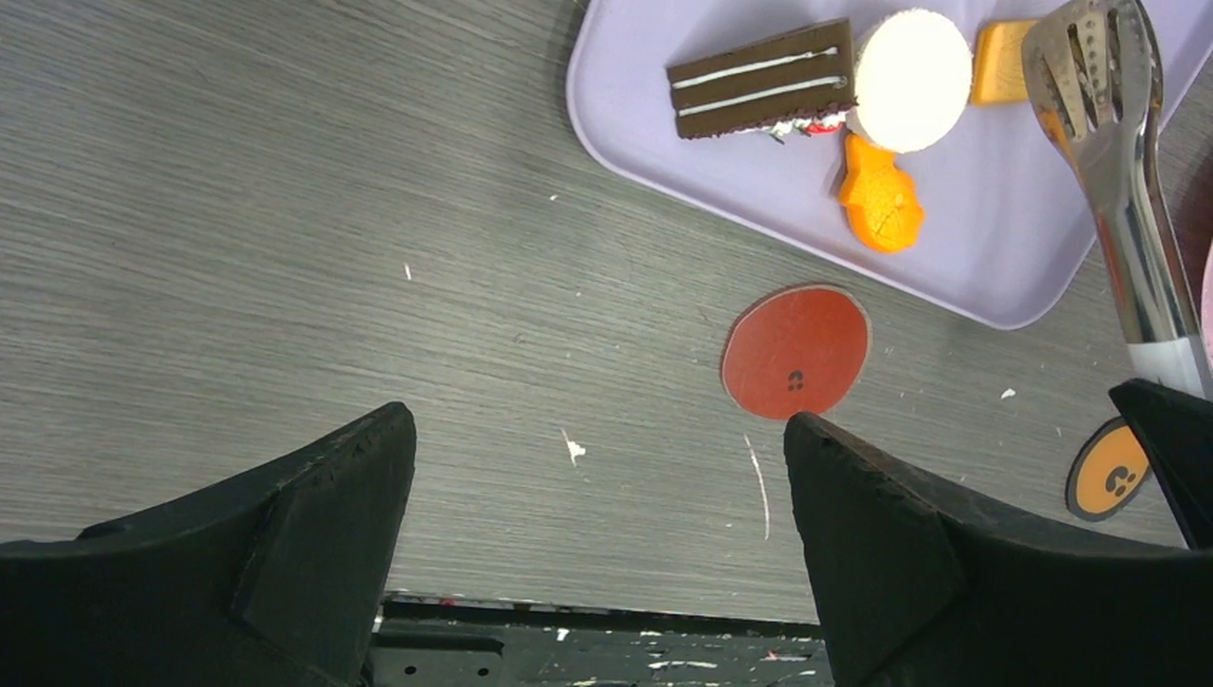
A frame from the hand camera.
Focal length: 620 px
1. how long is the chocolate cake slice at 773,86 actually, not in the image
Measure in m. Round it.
Approximately 0.07 metres
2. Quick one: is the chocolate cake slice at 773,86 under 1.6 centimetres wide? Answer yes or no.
No
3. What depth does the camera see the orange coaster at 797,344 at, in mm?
Approximately 328 millimetres
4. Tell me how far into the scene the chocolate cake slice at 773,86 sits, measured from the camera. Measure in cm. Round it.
Approximately 24 centimetres
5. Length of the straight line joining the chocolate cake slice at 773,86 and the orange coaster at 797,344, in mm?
Approximately 138 millimetres
